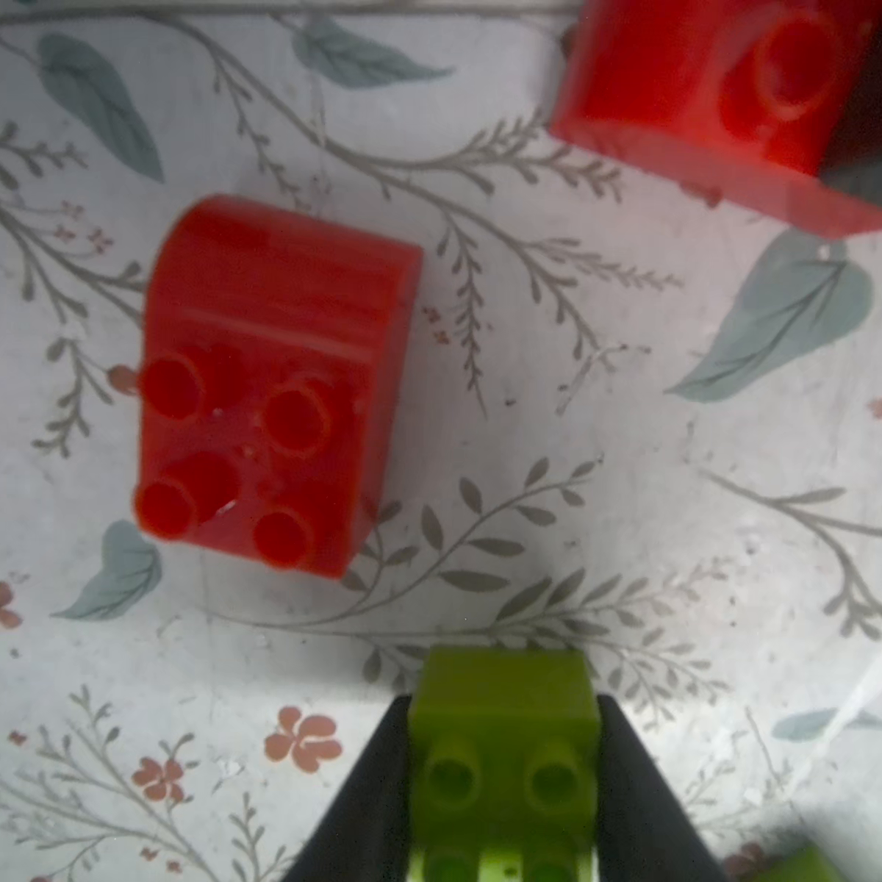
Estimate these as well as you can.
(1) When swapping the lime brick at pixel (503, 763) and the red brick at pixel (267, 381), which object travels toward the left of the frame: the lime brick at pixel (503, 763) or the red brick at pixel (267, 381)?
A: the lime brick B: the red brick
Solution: A
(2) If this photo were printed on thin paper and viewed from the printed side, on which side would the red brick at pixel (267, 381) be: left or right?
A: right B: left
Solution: B
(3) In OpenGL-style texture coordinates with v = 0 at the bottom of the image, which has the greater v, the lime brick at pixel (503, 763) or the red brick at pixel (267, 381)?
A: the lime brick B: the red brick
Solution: B
